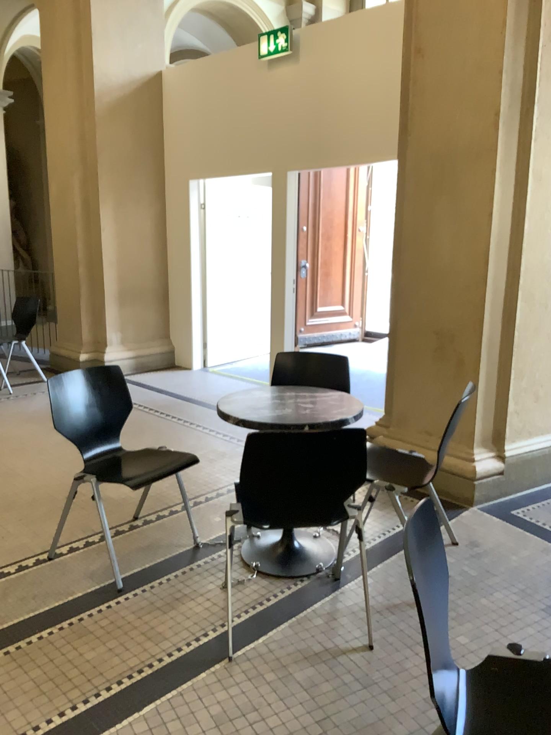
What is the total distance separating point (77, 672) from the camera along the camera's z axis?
2.05 meters

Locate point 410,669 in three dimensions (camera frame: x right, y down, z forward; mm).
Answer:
(448, 1017, 2061)

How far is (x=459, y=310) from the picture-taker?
11.0 ft

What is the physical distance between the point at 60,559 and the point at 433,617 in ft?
5.87

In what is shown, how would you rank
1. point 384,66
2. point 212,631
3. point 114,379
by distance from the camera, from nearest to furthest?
1. point 212,631
2. point 114,379
3. point 384,66

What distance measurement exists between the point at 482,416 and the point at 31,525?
2483 millimetres

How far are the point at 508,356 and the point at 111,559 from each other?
230 cm

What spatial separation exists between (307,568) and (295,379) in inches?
38.5

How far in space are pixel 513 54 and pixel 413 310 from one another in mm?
1385

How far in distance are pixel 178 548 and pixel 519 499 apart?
6.14 ft

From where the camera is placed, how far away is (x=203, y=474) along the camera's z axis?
378cm

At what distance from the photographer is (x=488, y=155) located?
10.3ft

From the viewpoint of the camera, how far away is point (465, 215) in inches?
128

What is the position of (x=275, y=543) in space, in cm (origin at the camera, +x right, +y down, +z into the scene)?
(-1, 80, 276)

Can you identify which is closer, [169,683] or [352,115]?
[169,683]

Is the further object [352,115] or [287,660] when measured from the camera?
[352,115]

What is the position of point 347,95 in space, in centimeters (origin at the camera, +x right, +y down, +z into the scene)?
(55, -212, 483)

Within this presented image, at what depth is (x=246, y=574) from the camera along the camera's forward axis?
2652mm

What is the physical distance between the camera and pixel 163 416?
477 centimetres

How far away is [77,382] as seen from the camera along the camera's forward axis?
2760mm

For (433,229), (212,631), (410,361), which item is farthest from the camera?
(410,361)

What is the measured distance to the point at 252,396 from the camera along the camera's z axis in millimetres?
2859

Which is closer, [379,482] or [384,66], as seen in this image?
[379,482]
